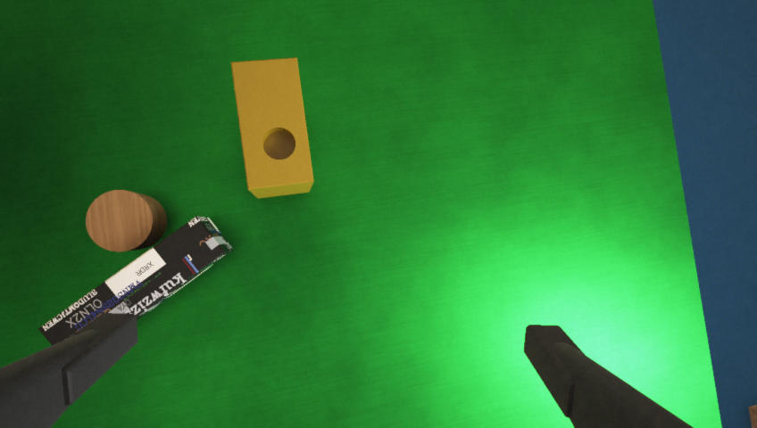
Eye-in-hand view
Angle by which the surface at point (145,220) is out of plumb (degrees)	90
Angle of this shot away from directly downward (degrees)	10
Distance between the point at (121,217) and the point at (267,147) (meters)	0.098
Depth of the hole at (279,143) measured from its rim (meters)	0.010
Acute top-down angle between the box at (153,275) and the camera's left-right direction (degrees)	37
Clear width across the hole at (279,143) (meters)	0.017
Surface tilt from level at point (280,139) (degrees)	0
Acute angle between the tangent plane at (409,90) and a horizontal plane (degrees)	0
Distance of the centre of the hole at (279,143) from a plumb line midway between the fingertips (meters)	0.077
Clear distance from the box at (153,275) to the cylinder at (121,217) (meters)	0.007
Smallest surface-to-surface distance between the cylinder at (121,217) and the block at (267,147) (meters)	0.060
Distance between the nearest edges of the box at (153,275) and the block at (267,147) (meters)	0.033
